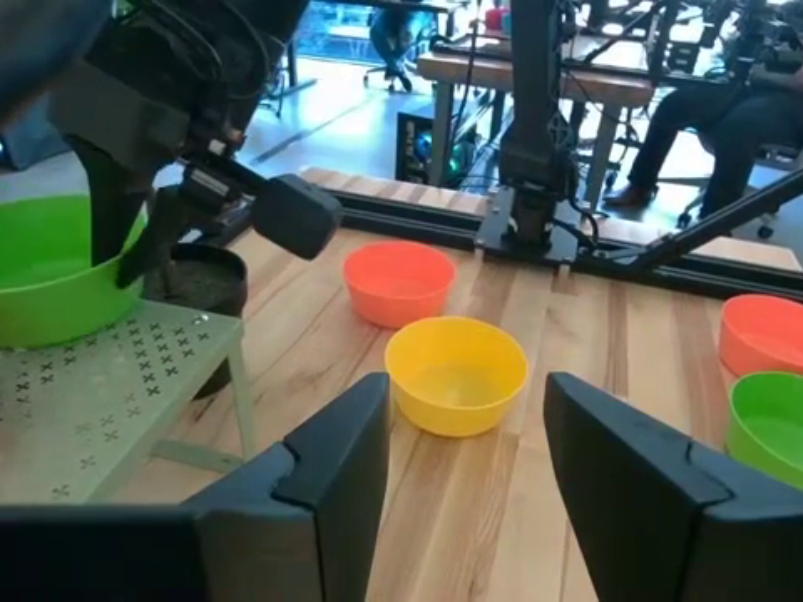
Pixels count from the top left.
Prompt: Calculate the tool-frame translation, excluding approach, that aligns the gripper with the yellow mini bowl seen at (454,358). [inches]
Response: right: 0.7 inches, then down: 6.4 inches

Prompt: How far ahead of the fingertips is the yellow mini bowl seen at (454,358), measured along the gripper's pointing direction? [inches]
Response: 14.2 inches

